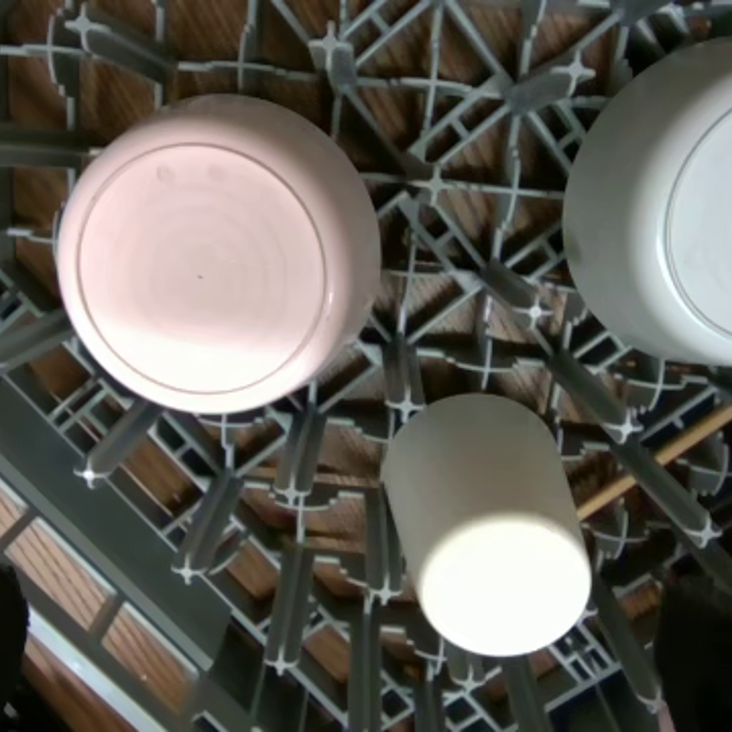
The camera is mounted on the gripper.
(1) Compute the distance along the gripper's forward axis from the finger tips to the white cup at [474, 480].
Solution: About 11.4 cm
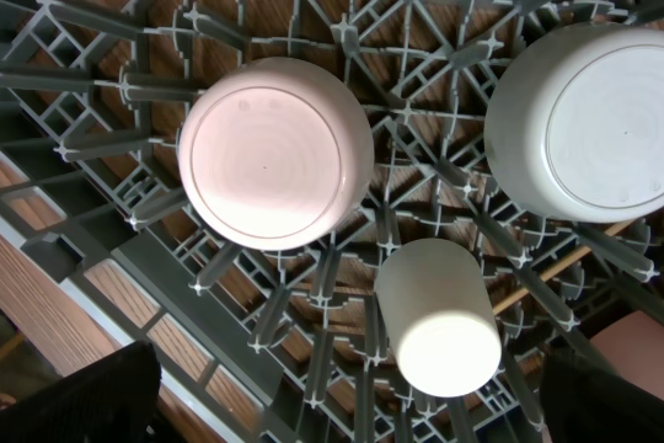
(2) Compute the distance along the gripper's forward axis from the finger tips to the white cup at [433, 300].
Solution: About 10.5 cm
